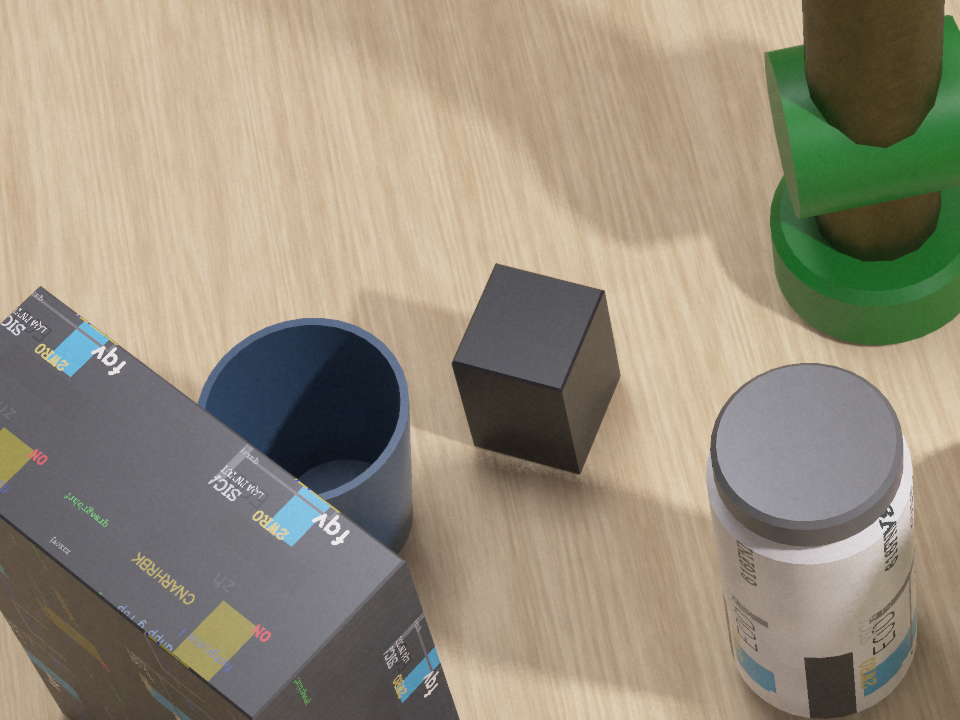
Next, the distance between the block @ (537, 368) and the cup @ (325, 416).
The 3D distance between the block @ (537, 368) and the cup @ (325, 416) comes to 0.088 metres.
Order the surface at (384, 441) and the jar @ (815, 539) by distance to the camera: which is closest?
From the camera's viewpoint, the closer of the surface at (384, 441) and the jar @ (815, 539) is the jar @ (815, 539).
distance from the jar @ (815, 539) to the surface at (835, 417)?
Going straight from the jar @ (815, 539) to the surface at (835, 417) covers 0.040 metres.
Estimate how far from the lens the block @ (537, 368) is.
The depth at the block @ (537, 368) is 1.060 metres.
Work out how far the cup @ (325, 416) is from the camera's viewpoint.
The depth at the cup @ (325, 416) is 1.099 metres.
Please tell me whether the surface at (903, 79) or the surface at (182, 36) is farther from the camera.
Between the surface at (903, 79) and the surface at (182, 36), the more distant from the lens is the surface at (182, 36).
